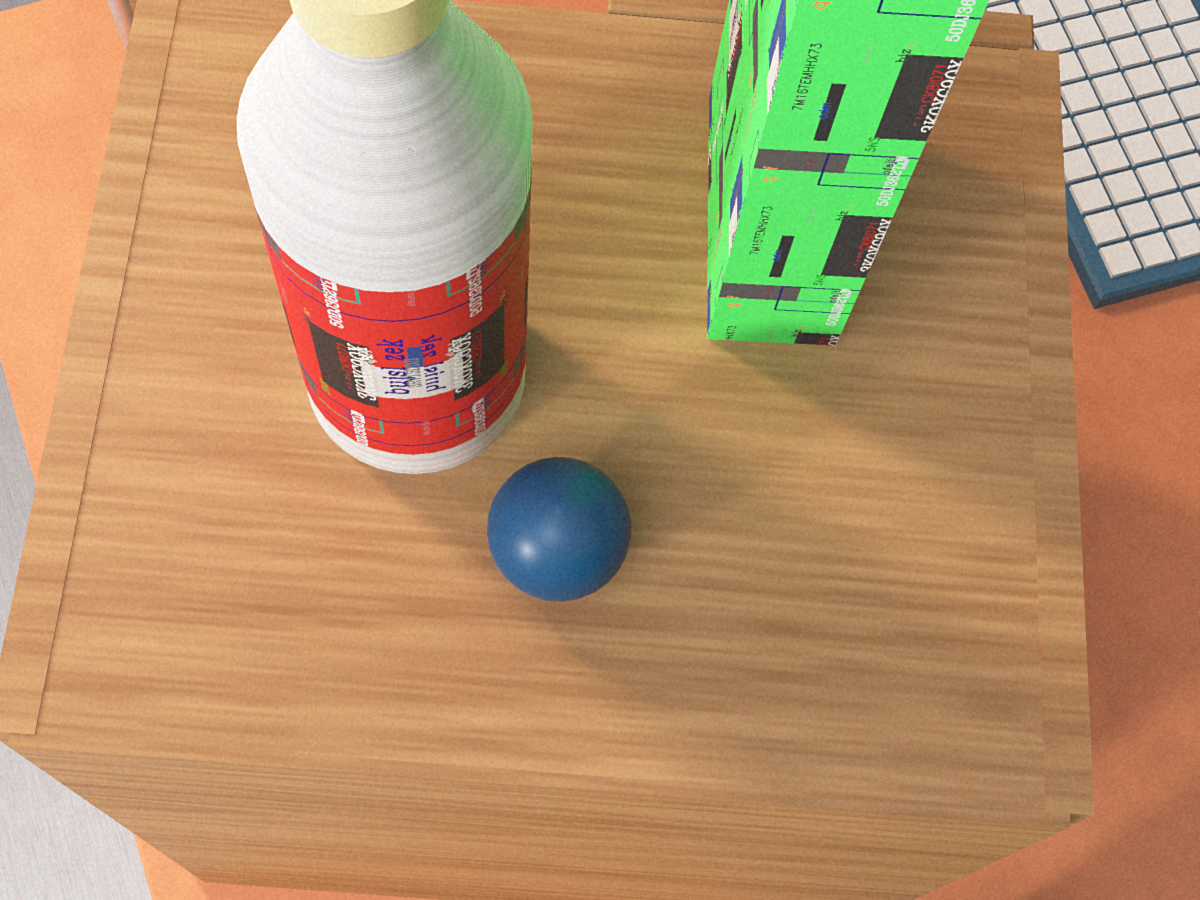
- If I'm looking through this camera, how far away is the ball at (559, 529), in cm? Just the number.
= 41.4
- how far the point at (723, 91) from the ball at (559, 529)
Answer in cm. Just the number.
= 14.1
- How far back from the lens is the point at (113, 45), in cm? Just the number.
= 85.5
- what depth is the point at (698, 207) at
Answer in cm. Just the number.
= 49.5
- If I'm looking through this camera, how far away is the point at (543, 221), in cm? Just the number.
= 49.0
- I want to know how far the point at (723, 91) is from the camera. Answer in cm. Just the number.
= 46.6
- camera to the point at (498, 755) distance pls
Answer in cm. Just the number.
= 43.0
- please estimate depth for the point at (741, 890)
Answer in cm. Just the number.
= 60.5
